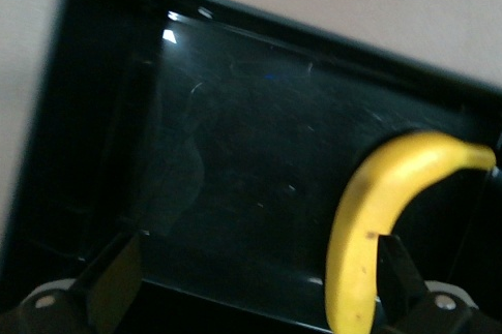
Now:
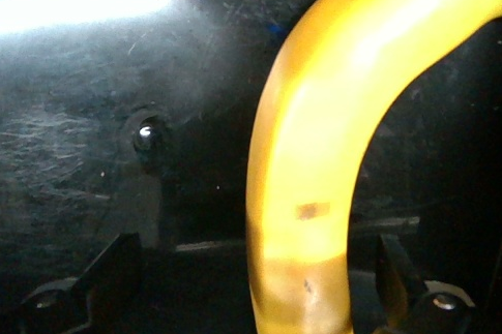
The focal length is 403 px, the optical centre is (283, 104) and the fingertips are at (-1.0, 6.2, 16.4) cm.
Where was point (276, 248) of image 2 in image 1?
[353, 250]
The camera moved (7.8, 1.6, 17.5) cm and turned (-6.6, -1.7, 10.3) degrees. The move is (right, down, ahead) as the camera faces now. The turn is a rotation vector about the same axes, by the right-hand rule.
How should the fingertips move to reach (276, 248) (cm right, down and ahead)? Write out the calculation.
In image 1: (353, 250)
Lens distortion: small
With the camera's turn undone = (353, 250) rotated by (6.6, 1.7, -10.3) degrees = (383, 185)
Parallax in x = 383 - 276 = 107 px
Pixels from centre = 383 - 283 = 100 px
Depth = (focal length * move right - pixels from centre * move ahead) / parallax = (403 * 7.8 - 100 * 17.5) / 107 = (3143.4 - 1750) / 107 = 1393.4 / 107 = 13.0 cm
Right of the camera = (x - centre x) * depth / focal length = (276 - 283) * 13.0 / 403 = -0.2 cm
Down from the camera = (y - centre y) * depth / focal length = (248 - 104) * 13.0 / 403 = 4.6 cm
Offset = (right, down, depth) - fingertips = (-0.2, 4.6, 13.0) - (-1.0, 6.2, 16.4) = (0.8, -1.6, -3.4) cm
If I closed now, would that point be between the fingertips? no
